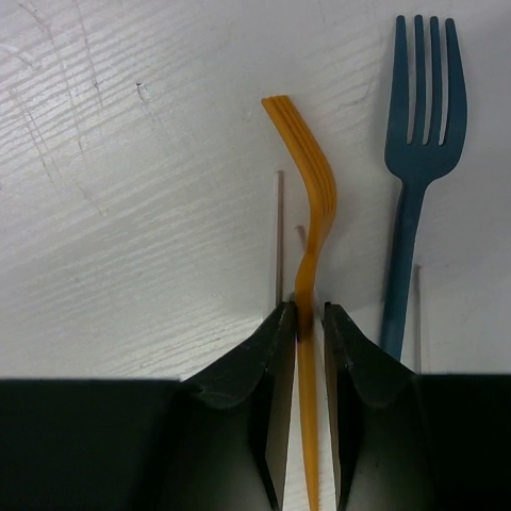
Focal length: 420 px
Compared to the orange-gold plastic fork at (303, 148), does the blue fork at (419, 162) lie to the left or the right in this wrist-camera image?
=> right
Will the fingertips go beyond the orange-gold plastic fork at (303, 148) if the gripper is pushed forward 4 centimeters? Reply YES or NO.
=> YES
